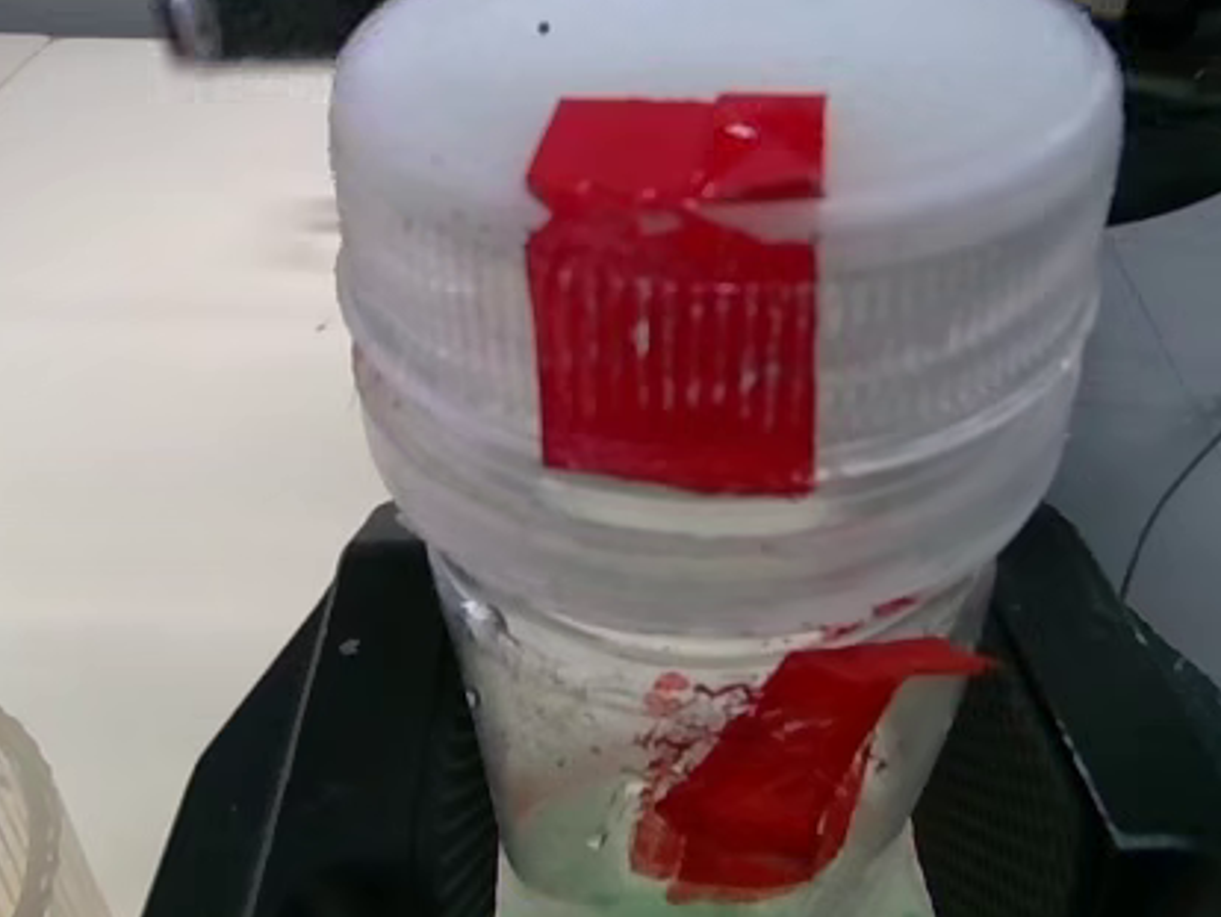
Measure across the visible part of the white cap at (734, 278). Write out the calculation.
True span ≈ 3.7 cm
Edge pixels: (340, 278), (1095, 278)
Span in pixels = 1095 - 340 = 755 px
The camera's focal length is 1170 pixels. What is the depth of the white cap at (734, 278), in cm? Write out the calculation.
Distance = focal length × true span / span in pixels = 1170 × 3.7 / 755 = 5.7 cm
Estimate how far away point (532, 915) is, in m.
0.076
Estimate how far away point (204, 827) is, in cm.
5.9
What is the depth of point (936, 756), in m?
0.070
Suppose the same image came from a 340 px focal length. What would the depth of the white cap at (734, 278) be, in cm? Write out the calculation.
Distance = focal length × true span / span in pixels = 340 × 3.7 / 755 = 1.7 cm
